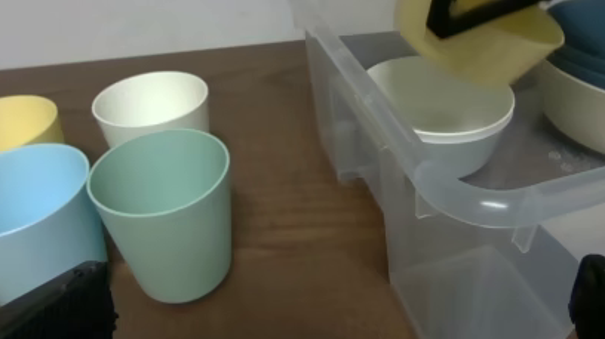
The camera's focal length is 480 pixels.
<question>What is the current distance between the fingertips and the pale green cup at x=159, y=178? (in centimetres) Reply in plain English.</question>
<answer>Around 24cm, I'd say.</answer>
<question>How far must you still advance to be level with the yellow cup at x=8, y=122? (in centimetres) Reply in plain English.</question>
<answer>Close to 23cm.</answer>
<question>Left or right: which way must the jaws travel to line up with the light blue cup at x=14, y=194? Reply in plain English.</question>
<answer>Left!</answer>
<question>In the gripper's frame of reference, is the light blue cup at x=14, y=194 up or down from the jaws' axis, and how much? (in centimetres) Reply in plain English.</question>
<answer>Move the gripper 10cm down.</answer>
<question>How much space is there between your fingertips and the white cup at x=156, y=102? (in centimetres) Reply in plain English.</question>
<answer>The gap is 30cm.</answer>
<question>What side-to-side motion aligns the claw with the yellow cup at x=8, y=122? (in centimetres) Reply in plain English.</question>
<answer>About 23cm to the left.</answer>
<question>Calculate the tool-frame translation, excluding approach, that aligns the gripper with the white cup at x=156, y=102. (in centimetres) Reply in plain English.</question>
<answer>In gripper coordinates, pointing the fingers straight at the white cup at x=156, y=102 calls for a shift of 13cm to the left and 8cm down.</answer>
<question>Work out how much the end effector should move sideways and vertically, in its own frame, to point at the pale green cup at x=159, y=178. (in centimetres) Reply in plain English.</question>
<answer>The gripper should go 11cm to the left and 10cm down.</answer>
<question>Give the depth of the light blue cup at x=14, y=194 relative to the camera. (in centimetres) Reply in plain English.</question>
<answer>Estimated at 29cm.</answer>
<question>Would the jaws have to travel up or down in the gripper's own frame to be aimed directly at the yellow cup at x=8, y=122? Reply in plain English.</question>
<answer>For pointing at the yellow cup at x=8, y=122, the required vertical shift in the end effector's frame is down.</answer>
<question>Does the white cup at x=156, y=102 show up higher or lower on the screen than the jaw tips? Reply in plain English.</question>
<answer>The white cup at x=156, y=102 is higher in the 2D image.</answer>
